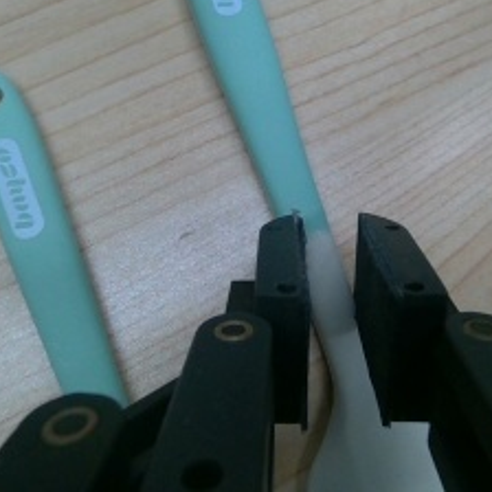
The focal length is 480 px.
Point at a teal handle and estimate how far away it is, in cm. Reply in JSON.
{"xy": [5, 143], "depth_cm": 10.6}
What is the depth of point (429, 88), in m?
0.13
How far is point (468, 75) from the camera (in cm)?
12.9
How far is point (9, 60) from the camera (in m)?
0.12
